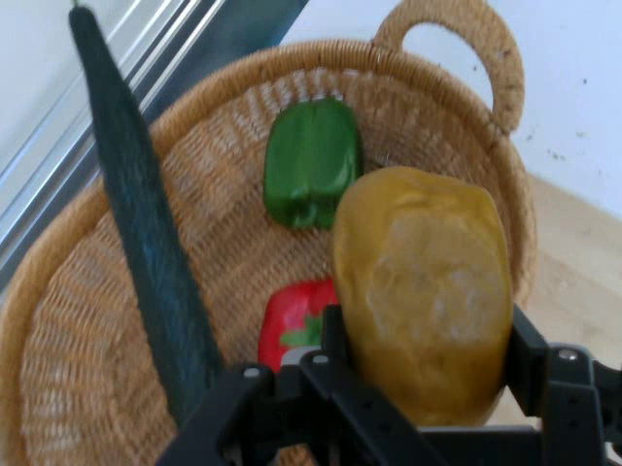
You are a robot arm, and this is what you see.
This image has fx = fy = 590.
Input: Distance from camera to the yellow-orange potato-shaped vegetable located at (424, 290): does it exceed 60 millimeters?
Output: yes
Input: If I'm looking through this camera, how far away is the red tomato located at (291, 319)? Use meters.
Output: about 0.343 meters
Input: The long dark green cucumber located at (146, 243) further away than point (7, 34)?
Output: no
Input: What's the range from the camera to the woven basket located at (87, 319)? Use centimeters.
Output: about 42.5 centimeters
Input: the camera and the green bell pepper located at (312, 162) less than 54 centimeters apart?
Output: yes
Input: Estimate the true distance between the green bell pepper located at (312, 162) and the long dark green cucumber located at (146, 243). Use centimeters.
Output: about 11.5 centimeters
